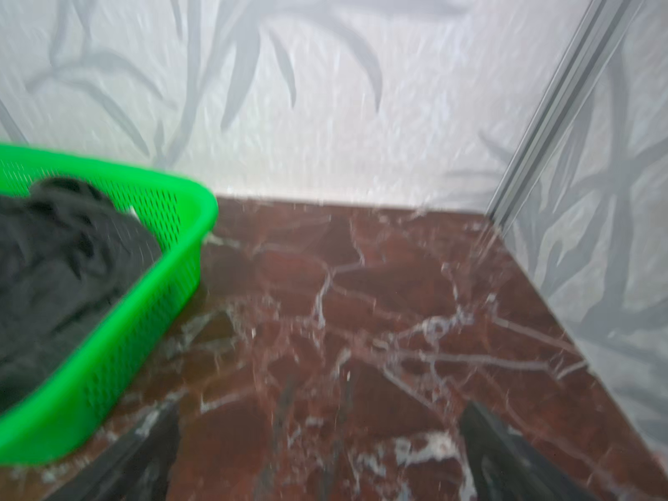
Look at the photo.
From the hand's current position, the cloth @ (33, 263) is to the left.
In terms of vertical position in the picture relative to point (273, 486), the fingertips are further up.
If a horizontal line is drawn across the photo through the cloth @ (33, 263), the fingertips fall below it.
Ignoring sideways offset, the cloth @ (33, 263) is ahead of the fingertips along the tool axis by 21.2 cm.
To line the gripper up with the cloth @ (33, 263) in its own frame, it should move 30.8 cm to the left and 6.1 cm down.
